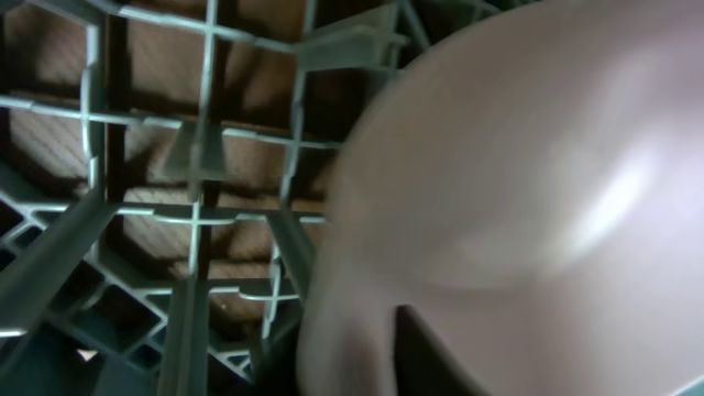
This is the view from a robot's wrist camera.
- Is the point at [25, 169] less than 2 inches from the camera?
- No.
- Say which is nearer to the lens: the point at [156, 97] or the point at [299, 212].
- The point at [156, 97].
- Which is at less depth: the point at [4, 117] or the point at [612, 220]?
- The point at [4, 117].
- The point at [34, 343] closer than 8 inches to the lens?
- Yes.
- Depth reading at the point at [81, 176]?
- About 5.4 inches.
